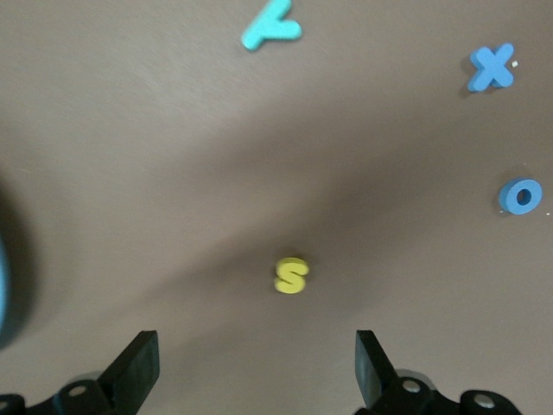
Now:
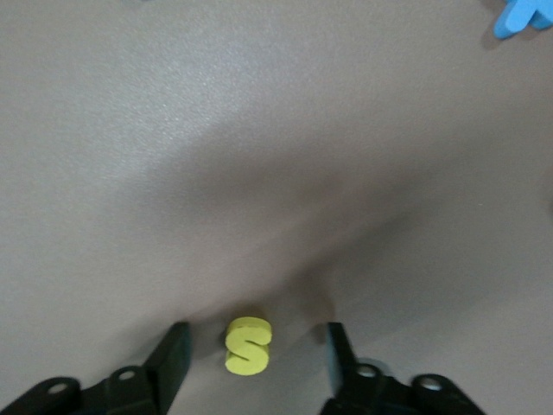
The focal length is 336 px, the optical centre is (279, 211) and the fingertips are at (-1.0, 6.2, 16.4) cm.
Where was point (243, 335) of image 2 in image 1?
[289, 267]
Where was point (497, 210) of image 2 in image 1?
[458, 199]
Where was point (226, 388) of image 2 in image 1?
[275, 301]
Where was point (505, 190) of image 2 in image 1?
[465, 187]
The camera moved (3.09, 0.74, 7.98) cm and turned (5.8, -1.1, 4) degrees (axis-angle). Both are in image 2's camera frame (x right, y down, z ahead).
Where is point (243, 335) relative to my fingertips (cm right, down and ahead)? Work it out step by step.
Match in image 1: (289, 267)
Lens distortion: small
Without the rotation = (289, 267) rotated by (-5.8, 1.1, -4) degrees = (301, 302)
Parallax in x = 301 - 243 = 58 px
Pixels from centre = 301 - 279 = 22 px
Depth = (focal length * move right - pixels from centre * move ahead) / parallax = (336 * 3.09 - 22 * 7.98) / 58 = (1038.24 - 175.56) / 58 = 862.68 / 58 = 14.9 cm
Right of the camera = (x - centre x) * depth / focal length = (243 - 279) * 14.9 / 336 = -1.6 cm
Down from the camera = (y - centre y) * depth / focal length = (335 - 211) * 14.9 / 336 = 5.5 cm
From the fingertips = (right, down, depth) - fingertips = (-1.6, 5.5, 14.9) - (-1.0, 6.2, 16.4) = (-0.6, -0.7, -1.5) cm
Is that point where the fingertips would close? yes
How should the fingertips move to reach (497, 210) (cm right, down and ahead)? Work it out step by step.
Match in image 1: (458, 199)
Lens distortion: small
Without the rotation = (458, 199) rotated by (-5.8, 1.1, -4) degrees = (466, 220)
Parallax in x = 466 - 497 = -31 px
Pixels from centre = 466 - 279 = 187 px
Depth = (focal length * move right - pixels from centre * move ahead) / parallax = (336 * 3.09 - 187 * 7.98) / (-31) = (1038.24 - 1492.26) / (-31) = -454.02 / (-31) = 14.6 cm
Right of the camera = (x - centre x) * depth / focal length = (497 - 279) * 14.6 / 336 = 9.5 cm
Down from the camera = (y - centre y) * depth / focal length = (210 - 211) * 14.6 / 336 = 0.0 cm
From the fingertips = (right, down, depth) - fingertips = (9.5, 0.0, 14.6) - (-1.0, 6.2, 16.4) = (10.5, -6.2, -1.8) cm
Is that point where the fingertips would close? no
